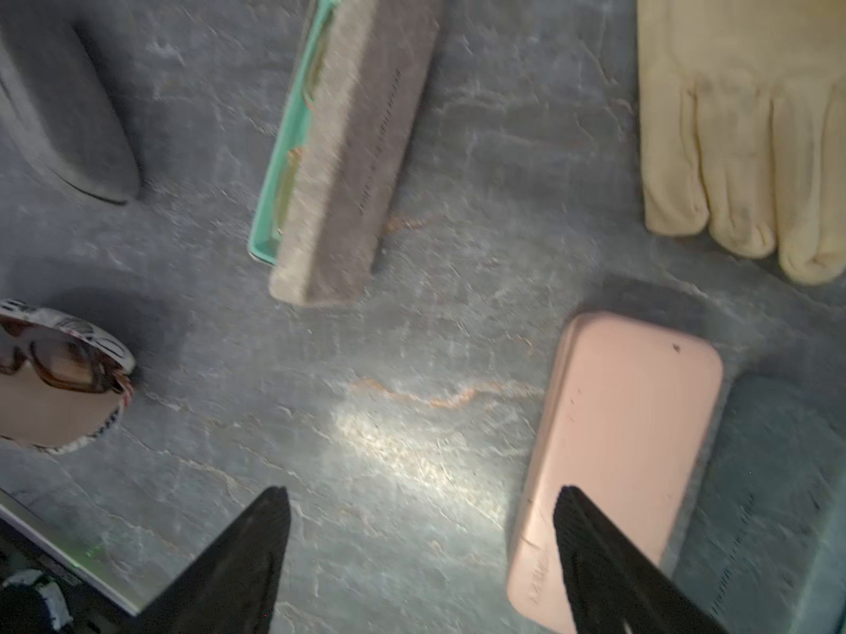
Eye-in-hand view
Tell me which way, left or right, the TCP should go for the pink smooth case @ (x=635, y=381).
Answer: right
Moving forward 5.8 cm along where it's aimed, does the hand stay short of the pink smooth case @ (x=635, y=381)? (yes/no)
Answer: Yes
